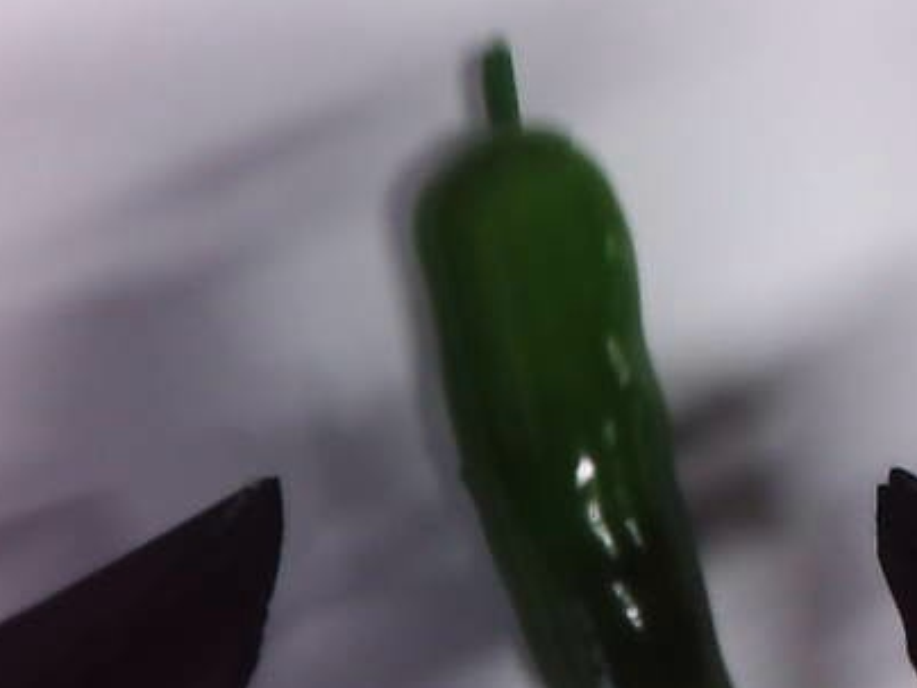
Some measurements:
i need the depth for the cucumber
Round it.
=> That's 6 inches.
